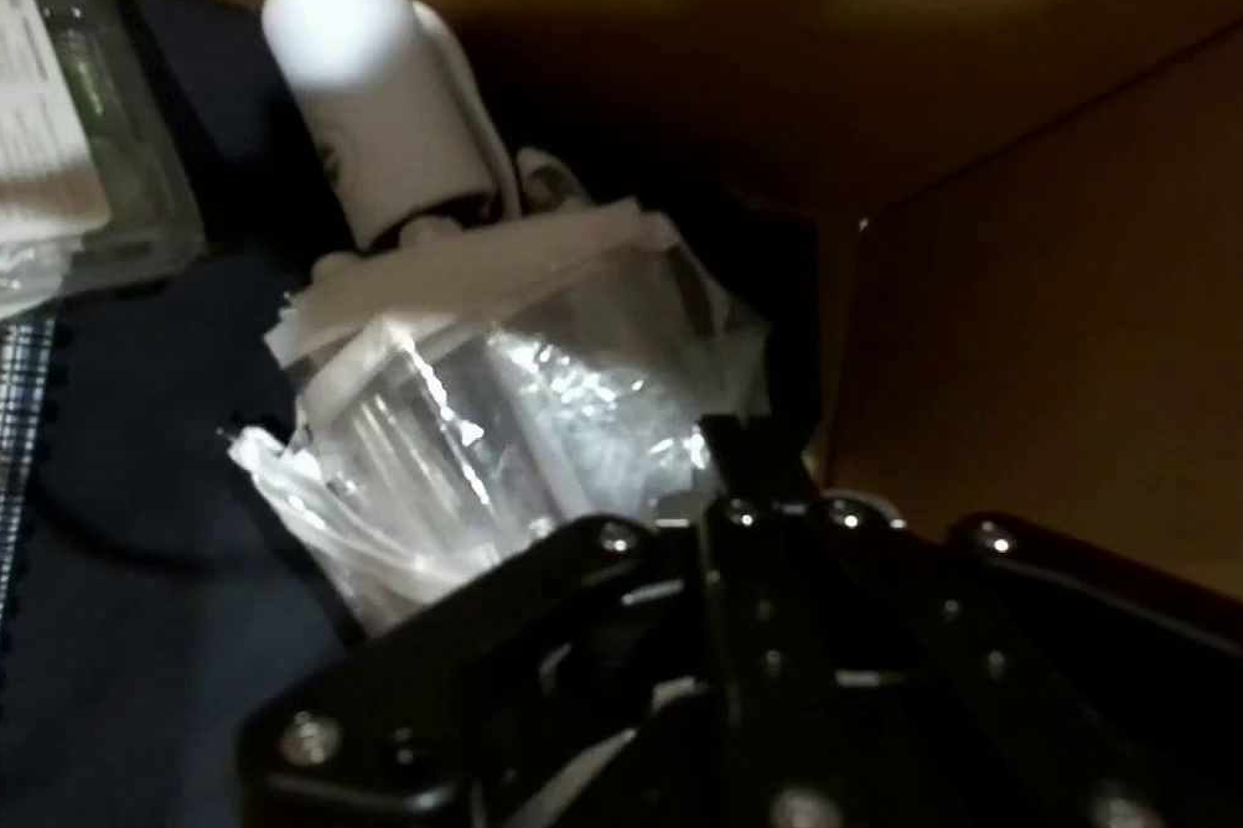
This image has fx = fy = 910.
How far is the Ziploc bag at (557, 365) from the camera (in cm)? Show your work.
True size ≈ 11.4 cm
Endpoints: (262, 492), (724, 294)
Size in the image = √((724 − 262)² + (492 − 294)²) = 503 px
Depth = focal length × true size / size in the image = 910 × 11.4 / 503 = 20.6 cm
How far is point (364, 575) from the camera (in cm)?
20.4
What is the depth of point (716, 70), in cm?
24.3
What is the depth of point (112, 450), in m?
0.216
